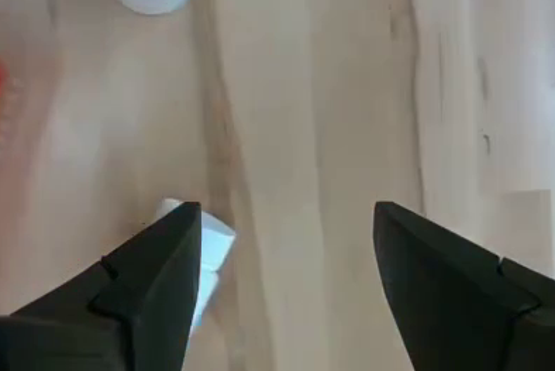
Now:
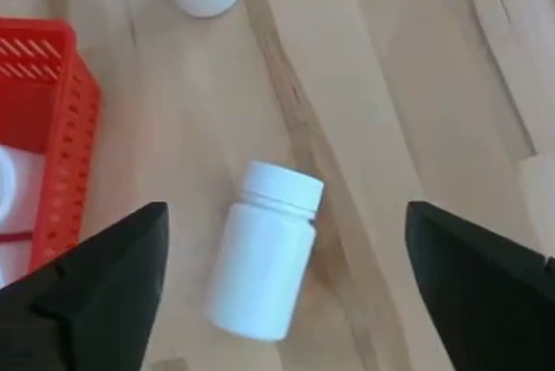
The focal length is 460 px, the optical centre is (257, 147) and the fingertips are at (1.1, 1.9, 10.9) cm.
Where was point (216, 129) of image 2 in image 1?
[132, 145]
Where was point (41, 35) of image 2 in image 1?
out of view
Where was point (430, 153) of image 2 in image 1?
[338, 212]
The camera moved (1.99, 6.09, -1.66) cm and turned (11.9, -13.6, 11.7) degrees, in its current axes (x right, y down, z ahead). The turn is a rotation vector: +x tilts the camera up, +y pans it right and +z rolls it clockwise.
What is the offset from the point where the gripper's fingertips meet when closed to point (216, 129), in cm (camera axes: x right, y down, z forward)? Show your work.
Same point in image 1: (132, 145)
Lens distortion: small
Corrected for the turn = (132, 145) rotated by (-11.9, 13.6, -11.7) degrees = (254, 254)
Parallax in y = 254 - 129 = 125 px
Pixels from centre = 254 - 147 = 107 px
Depth = (focal length * move down - pixels from centre * move ahead) / parallax = (460 * 6.09 - 107 * (-1.66)) / 125 = (2801.4 - (-177.62)) / 125 = 2979.02 / 125 = 23.8 cm
Right of the camera = (x - centre x) * depth / focal length = (216 - 257) * 23.8 / 460 = -2.1 cm
Down from the camera = (y - centre y) * depth / focal length = (129 - 147) * 23.8 / 460 = -0.9 cm
Offset = (right, down, depth) - fingertips = (-2.1, -0.9, 23.8) - (1.1, 1.9, 10.9) = (-3.2, -2.8, 12.9) cm
Between the fingers? no
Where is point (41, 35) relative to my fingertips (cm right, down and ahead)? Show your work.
Same point in image 1: out of view, so can't triangulate
Estimated depth ~ 19.9 cm
Right of the camera = (x - centre x) * depth / focal length = (41 - 257) * 19.9 / 460 = -9.3 cm
Down from the camera = (y - centre y) * depth / focal length = (35 - 147) * 19.9 / 460 = -4.8 cm
Offset = (right, down, depth) - fingertips = (-9.3, -4.8, 19.9) - (1.1, 1.9, 10.9) = (-10.4, -6.7, 9.0) cm
Between the fingers? no
